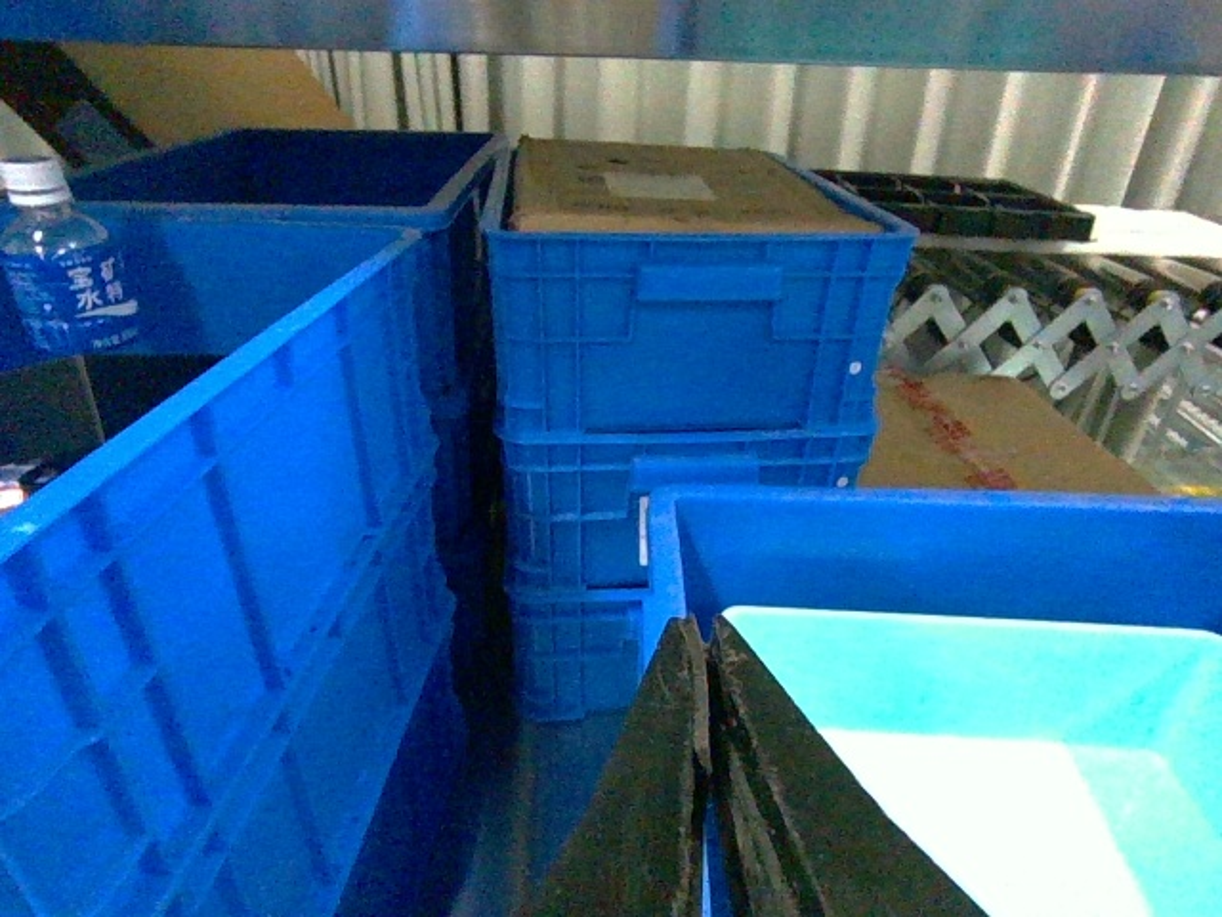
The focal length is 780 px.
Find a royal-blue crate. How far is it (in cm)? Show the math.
Pixel: (631, 333)
Endpoints: (493, 303), (888, 303)
Apparent span = 888 − 493 = 395 px
Physical span ≈ 29.7 cm
Depth = focal length × physical span ÷ apparent span = 780 × 29.7 ÷ 395 = 58.6 cm
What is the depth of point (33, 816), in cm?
22.7
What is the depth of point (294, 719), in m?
0.374
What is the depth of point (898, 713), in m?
0.521
